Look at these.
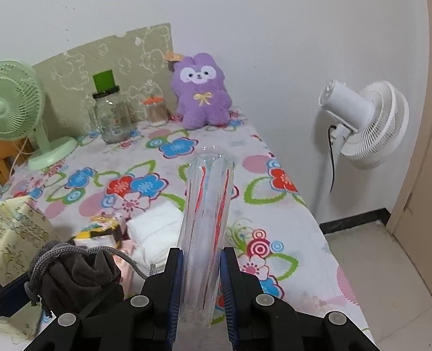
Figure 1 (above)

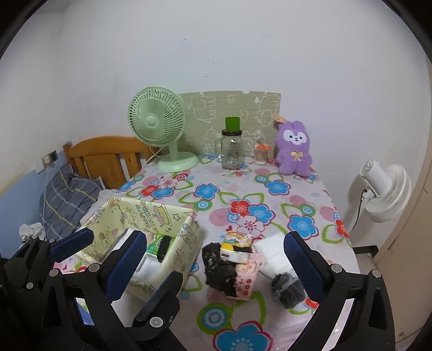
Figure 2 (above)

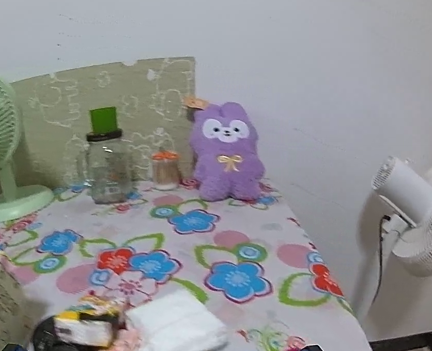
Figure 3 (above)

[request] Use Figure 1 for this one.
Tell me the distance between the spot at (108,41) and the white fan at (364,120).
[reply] about 29.7 inches
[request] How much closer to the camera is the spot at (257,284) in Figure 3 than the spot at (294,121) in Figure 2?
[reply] 8.7 inches
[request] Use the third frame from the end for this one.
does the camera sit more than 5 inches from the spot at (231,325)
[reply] no
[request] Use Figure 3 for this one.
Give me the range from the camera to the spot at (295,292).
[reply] about 13.5 inches
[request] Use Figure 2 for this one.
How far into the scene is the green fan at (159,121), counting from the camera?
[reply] about 18.9 inches
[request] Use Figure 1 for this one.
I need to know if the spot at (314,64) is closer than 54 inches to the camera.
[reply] yes
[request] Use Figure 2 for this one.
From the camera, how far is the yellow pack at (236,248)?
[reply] about 10.3 inches
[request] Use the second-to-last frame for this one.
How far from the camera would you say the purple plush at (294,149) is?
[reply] about 20.8 inches
